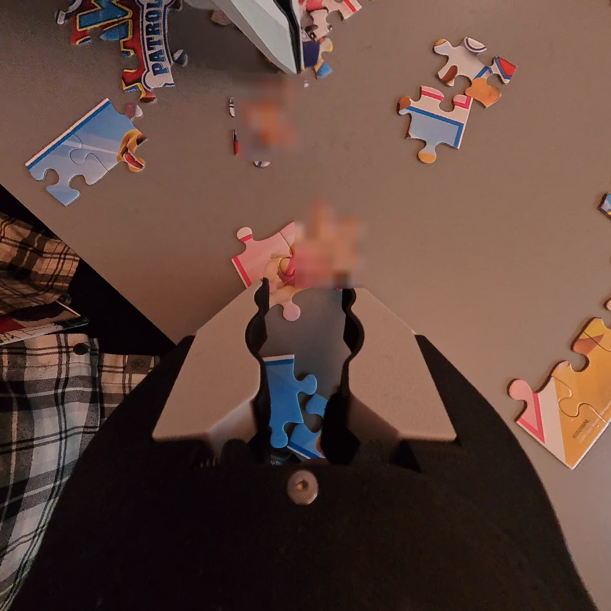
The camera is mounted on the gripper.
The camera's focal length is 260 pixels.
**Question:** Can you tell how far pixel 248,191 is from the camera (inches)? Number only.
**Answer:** 6.4

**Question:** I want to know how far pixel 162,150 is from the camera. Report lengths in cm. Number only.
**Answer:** 16.5

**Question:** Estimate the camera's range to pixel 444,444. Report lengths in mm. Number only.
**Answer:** 61

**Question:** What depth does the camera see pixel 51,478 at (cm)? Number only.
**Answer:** 20.4

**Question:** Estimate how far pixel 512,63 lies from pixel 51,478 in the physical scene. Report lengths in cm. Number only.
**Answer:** 43.9

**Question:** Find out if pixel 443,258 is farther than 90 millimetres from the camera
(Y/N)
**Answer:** Y

